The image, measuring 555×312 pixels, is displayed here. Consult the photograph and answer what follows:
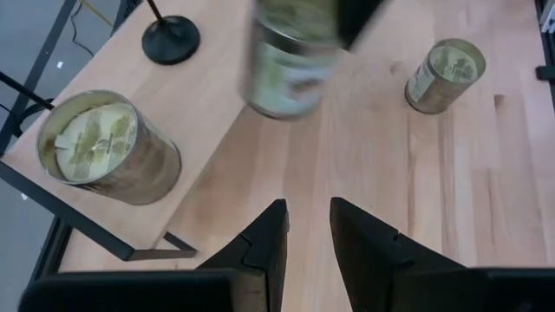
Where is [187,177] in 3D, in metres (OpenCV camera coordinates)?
(-0.094, 0.019, 0.286)

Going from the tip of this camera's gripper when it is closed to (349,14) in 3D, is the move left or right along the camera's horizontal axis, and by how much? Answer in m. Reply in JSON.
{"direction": "right", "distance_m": 0.037}

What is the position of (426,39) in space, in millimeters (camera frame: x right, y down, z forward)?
(273, -223, 520)

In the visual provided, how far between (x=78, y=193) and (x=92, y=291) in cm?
29.9

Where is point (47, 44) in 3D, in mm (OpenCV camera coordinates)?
(-1277, -628, 1525)

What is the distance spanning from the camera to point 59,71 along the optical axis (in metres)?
1.472

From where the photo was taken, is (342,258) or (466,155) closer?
(342,258)

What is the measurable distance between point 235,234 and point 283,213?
0.333 meters

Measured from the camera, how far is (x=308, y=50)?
0.612ft

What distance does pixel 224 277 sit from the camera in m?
0.035

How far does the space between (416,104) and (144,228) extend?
0.431 meters

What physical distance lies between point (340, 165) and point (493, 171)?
9.25 inches

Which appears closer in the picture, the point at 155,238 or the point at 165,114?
the point at 155,238

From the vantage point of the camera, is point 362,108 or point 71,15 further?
point 71,15

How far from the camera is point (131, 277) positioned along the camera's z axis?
3.5 centimetres

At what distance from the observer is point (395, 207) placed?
0.410 m

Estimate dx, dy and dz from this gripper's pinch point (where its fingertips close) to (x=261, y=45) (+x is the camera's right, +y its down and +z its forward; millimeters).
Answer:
(-23, -97, 83)

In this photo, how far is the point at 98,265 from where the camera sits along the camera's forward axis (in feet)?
1.297

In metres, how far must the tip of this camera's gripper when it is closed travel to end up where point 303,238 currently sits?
0.306

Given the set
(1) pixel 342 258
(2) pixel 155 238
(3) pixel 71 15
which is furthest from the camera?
(3) pixel 71 15

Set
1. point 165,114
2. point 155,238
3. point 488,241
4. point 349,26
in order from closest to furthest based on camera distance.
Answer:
point 349,26
point 155,238
point 165,114
point 488,241

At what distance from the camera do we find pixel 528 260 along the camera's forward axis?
1.250ft

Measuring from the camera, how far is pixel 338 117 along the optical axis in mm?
467

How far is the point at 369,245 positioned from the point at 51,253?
0.479 meters

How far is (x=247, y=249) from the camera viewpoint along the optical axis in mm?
66

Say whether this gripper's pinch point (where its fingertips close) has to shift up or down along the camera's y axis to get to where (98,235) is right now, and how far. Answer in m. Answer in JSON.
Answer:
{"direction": "down", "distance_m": 0.045}

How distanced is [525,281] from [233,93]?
1.014 feet
